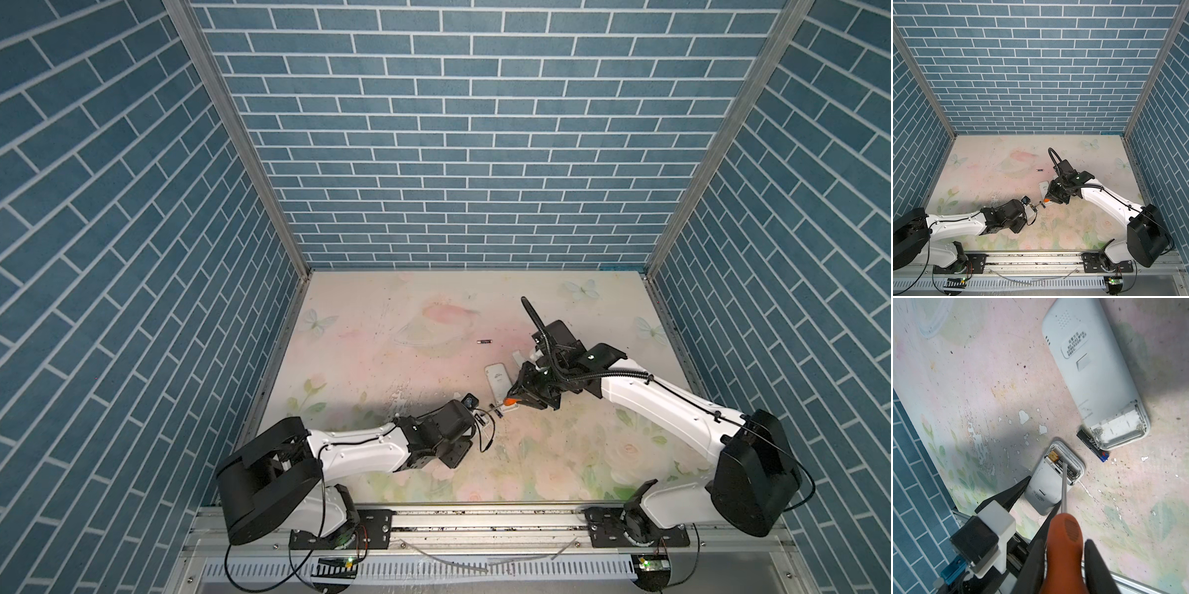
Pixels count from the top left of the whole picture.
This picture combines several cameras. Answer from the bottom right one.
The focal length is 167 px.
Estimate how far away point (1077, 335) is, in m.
0.141
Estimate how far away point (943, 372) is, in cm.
30.3
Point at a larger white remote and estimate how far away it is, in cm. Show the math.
Pixel: (1093, 369)
Endpoints: (1065, 382), (1123, 358)
Size in the image = √((1123 − 1065)² + (382 − 358)²) = 63 px
True size ≈ 5.4 cm
Distance = focal length × true size / size in the image = 167 × 5.4 / 63 = 14.3 cm
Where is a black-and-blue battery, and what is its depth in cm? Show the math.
Pixel: (1093, 445)
Endpoints: (1079, 430), (1107, 458)
Size in the image = √((1107 − 1079)² + (458 − 430)²) = 40 px
True size ≈ 4.2 cm
Distance = focal length × true size / size in the image = 167 × 4.2 / 40 = 17.5 cm
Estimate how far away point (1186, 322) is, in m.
0.116
